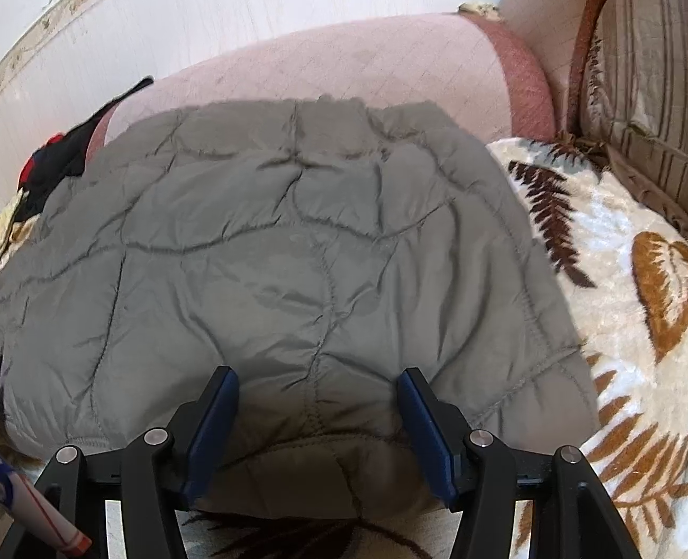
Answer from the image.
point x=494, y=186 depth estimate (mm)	168
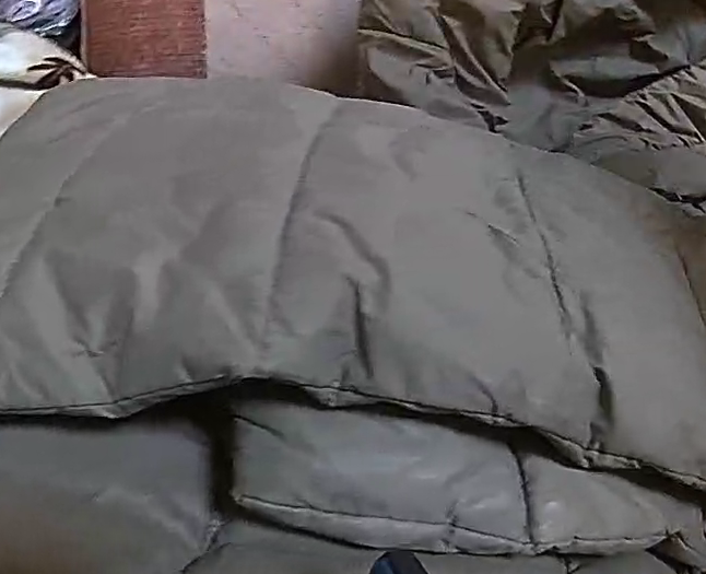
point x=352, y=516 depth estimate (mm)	150
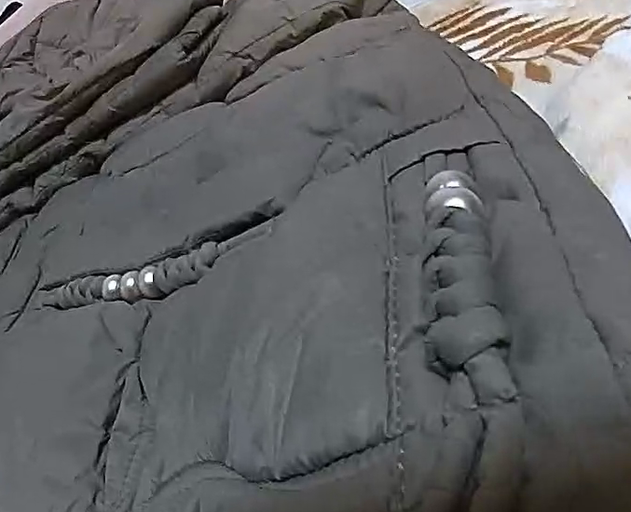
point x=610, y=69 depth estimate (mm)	201
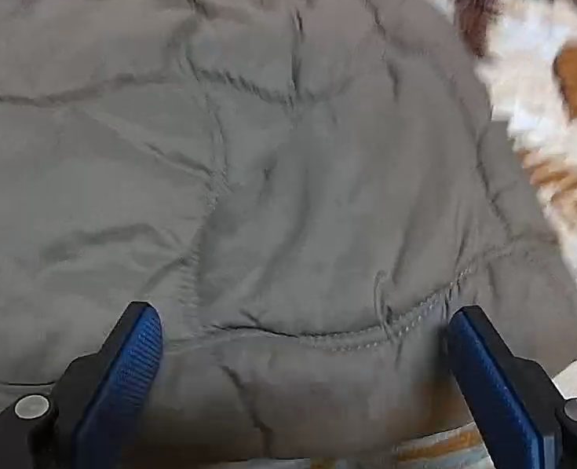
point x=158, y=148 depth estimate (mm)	159
